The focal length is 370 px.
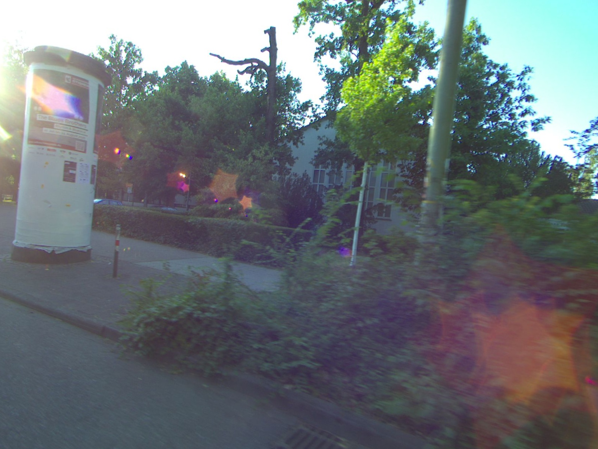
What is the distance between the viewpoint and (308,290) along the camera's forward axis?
4951 mm

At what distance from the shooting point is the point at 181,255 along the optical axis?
10.7 m

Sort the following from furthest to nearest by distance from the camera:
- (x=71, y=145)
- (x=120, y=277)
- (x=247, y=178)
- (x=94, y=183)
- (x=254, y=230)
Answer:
1. (x=247, y=178)
2. (x=254, y=230)
3. (x=94, y=183)
4. (x=71, y=145)
5. (x=120, y=277)

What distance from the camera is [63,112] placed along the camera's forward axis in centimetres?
723

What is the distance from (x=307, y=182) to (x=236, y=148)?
505cm

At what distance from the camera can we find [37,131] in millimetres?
7136

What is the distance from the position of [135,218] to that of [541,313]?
44.9ft

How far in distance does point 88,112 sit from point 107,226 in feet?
26.7

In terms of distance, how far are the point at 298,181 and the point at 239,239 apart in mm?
12840

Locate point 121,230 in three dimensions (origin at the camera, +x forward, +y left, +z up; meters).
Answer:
(14.21, 7.05, -0.23)

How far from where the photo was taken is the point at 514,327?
9.94ft

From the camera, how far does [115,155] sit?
4466 centimetres

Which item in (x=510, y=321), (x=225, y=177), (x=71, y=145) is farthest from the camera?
(x=225, y=177)

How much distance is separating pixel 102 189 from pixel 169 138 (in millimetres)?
26387

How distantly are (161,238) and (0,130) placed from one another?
870 inches

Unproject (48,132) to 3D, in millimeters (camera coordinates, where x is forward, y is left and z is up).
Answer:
(7137, 5016, 1771)

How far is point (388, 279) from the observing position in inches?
184

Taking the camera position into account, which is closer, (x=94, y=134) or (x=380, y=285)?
(x=380, y=285)

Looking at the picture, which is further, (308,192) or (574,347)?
(308,192)

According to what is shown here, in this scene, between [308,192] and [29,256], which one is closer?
[29,256]

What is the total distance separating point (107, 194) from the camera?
4766 centimetres

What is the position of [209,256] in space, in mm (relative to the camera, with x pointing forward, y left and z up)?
(11375, 2804, -962)

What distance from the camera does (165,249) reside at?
1164 cm
